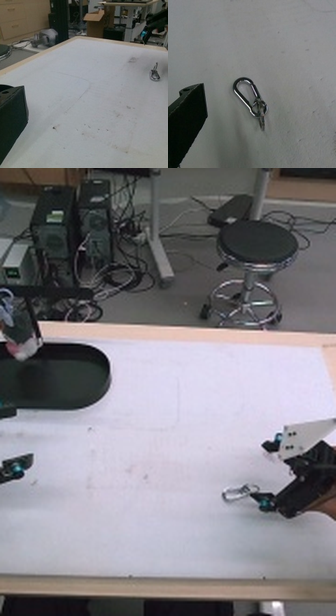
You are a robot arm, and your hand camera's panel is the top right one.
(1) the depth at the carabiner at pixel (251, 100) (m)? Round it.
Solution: About 0.16 m.
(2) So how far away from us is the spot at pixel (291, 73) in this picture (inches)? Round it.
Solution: About 7 in.
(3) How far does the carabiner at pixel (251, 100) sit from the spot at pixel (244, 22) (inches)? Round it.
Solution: About 4 in.
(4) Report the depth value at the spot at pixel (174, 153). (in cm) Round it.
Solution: About 6 cm.
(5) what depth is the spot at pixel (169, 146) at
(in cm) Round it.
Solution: About 6 cm.
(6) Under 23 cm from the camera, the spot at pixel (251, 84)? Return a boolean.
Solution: True
